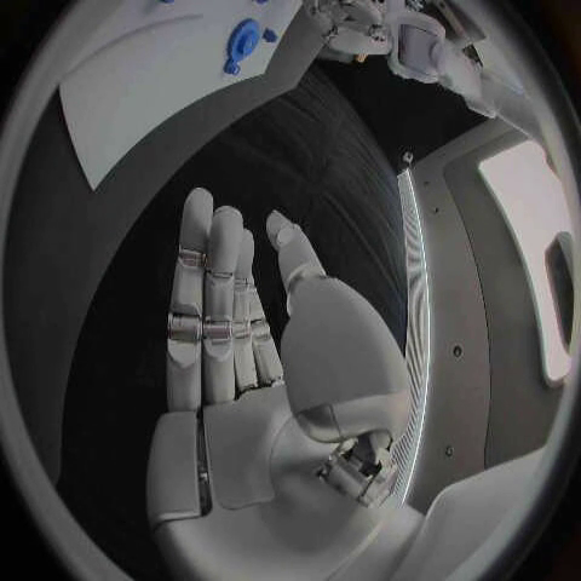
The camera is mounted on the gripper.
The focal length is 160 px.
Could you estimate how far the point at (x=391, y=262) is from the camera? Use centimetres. Somewhere near 118.5 centimetres.
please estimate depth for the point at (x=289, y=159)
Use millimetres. 798 millimetres, roughly.
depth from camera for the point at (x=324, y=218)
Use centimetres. 84.7 centimetres or so.
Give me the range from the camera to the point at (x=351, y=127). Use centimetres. I'd estimate 142.0 centimetres.
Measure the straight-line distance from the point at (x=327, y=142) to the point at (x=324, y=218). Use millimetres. Roughly 649 millimetres.
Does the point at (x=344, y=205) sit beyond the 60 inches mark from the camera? no
